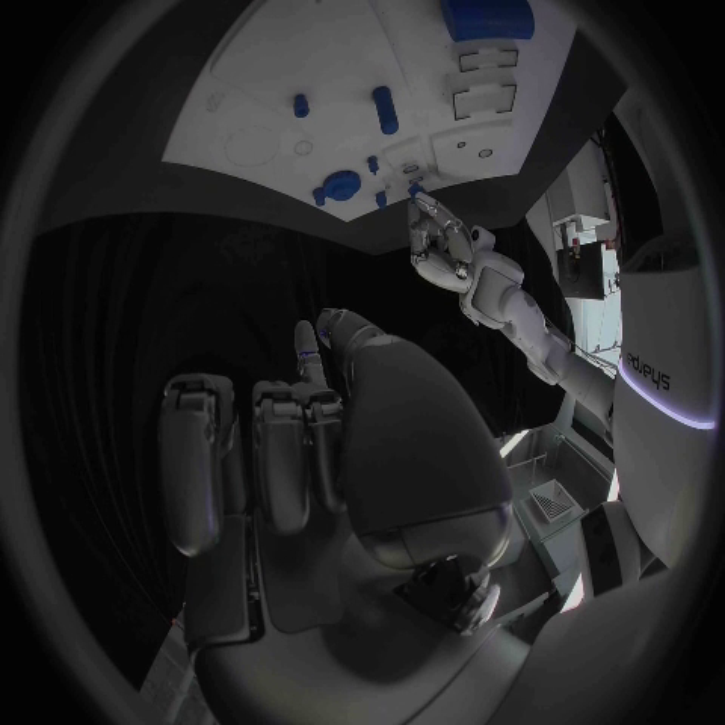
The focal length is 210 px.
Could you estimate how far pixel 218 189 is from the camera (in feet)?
0.666

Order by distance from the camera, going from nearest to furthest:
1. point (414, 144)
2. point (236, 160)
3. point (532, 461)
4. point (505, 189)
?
point (236, 160) < point (414, 144) < point (505, 189) < point (532, 461)

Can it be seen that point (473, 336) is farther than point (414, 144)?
Yes

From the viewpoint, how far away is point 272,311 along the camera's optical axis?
0.748 m

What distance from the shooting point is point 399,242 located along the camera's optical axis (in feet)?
2.390

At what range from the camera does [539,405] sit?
118.5 centimetres

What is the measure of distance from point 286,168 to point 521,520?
331.5cm

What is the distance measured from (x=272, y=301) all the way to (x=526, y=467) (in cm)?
353.9

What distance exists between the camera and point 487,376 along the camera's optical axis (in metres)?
1.116

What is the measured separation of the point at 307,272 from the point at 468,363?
976 millimetres

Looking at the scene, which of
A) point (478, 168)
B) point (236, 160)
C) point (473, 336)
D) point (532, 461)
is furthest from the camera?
point (532, 461)

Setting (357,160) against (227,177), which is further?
(357,160)

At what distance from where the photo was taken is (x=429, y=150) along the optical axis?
0.718 feet

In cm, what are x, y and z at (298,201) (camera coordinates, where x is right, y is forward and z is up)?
(-10.9, 31.6, 23.4)

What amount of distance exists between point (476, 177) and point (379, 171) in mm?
192

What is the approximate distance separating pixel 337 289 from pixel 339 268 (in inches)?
3.61

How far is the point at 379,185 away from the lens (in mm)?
313

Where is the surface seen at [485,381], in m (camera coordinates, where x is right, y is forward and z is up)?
(0.796, 1.120, -0.099)

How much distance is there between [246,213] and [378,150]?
240 millimetres

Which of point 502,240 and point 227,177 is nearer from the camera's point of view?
point 227,177

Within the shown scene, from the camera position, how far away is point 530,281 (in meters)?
1.144

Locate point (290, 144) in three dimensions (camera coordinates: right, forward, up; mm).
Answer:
(-79, 177, 204)

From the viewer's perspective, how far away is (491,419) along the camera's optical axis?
3.794 feet
